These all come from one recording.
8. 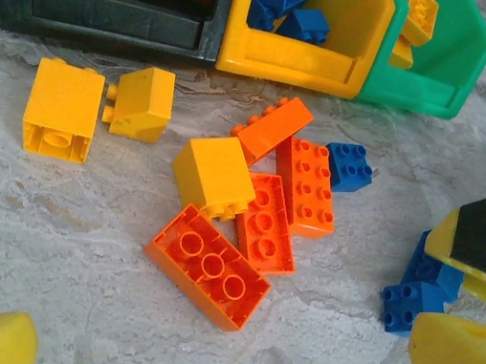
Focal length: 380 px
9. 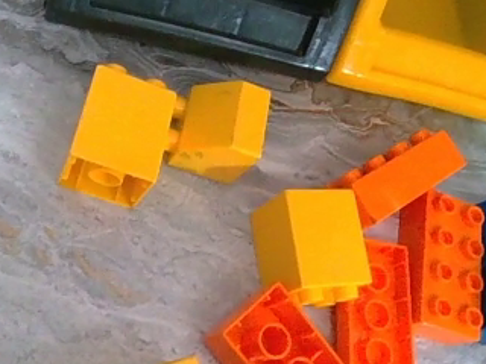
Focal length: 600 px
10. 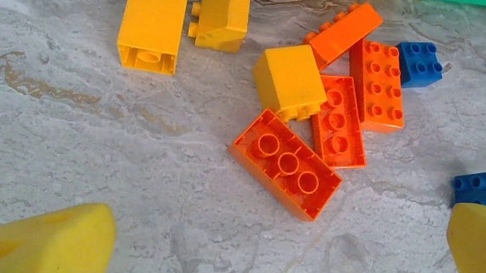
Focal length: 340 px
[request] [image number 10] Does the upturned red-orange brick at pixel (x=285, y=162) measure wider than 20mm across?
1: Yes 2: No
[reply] 1: Yes
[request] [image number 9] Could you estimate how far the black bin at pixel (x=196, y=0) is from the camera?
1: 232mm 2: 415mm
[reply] 1: 232mm
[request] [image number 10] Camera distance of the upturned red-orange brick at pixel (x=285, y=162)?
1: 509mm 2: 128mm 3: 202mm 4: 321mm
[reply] 3: 202mm
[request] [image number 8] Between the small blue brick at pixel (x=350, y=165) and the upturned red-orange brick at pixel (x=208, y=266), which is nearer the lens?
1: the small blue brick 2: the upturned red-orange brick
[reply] 2: the upturned red-orange brick
